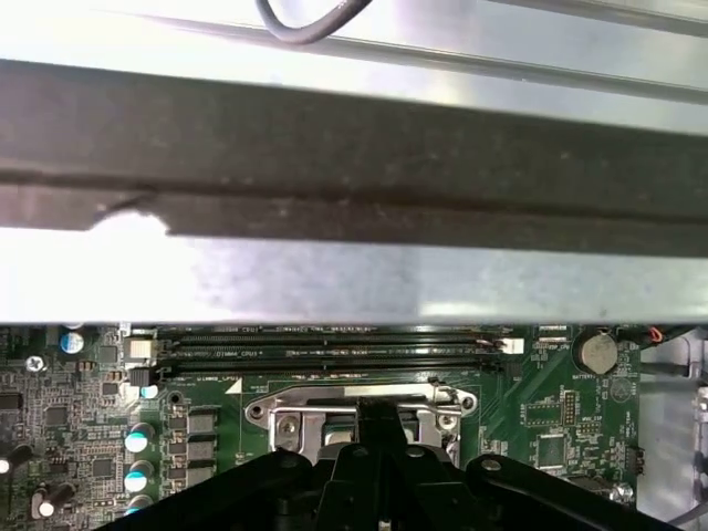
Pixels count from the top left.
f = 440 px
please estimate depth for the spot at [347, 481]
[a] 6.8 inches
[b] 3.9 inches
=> [b] 3.9 inches
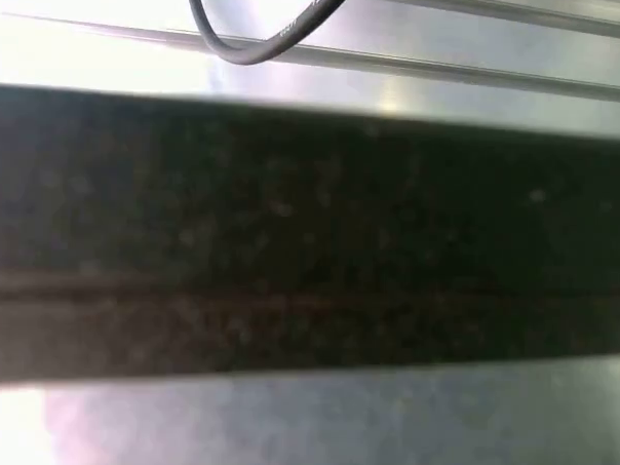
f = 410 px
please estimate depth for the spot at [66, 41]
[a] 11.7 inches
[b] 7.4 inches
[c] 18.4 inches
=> [b] 7.4 inches
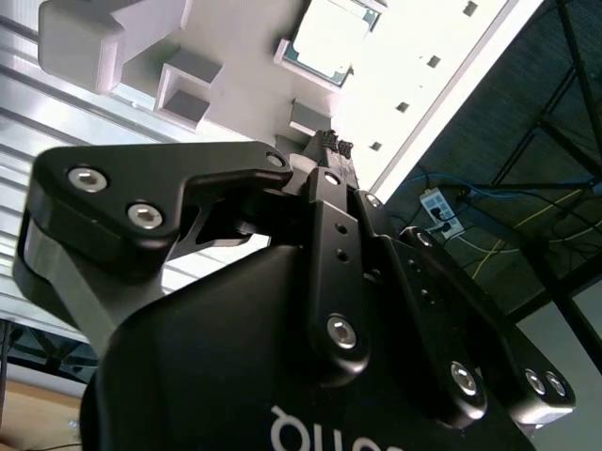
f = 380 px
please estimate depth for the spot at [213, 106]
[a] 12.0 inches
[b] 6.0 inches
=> [a] 12.0 inches
